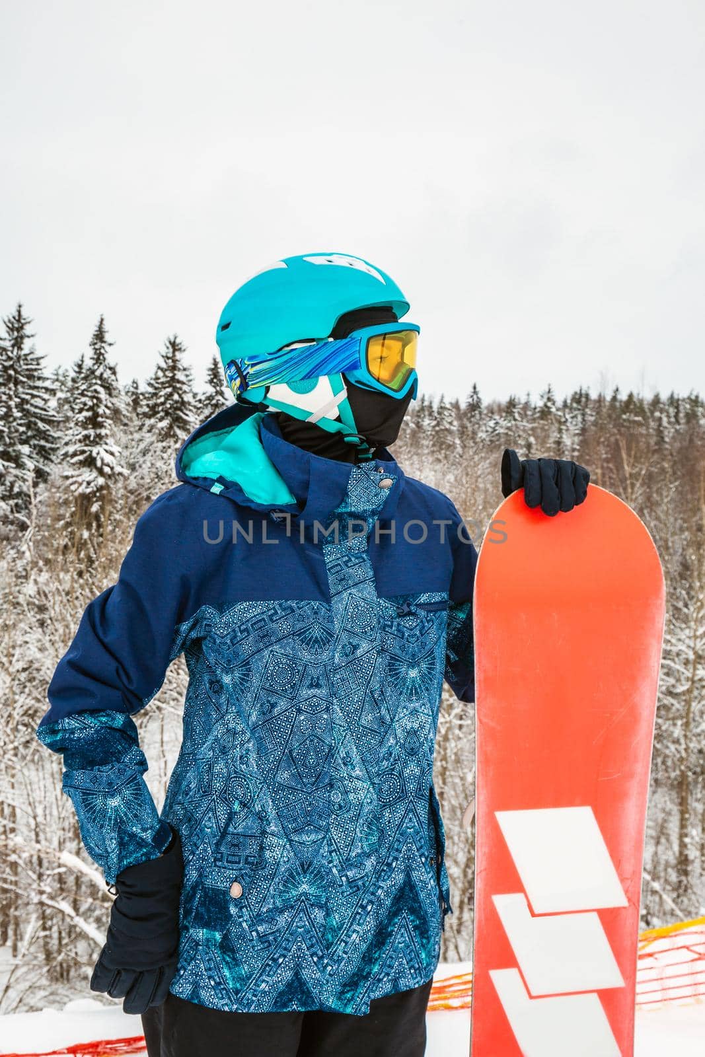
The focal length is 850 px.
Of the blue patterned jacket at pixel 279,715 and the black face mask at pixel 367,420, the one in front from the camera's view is the blue patterned jacket.
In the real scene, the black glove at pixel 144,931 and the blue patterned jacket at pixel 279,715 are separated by 0.293m, point to point.
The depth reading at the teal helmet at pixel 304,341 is 1.174m.
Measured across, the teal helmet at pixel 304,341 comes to 0.259m.
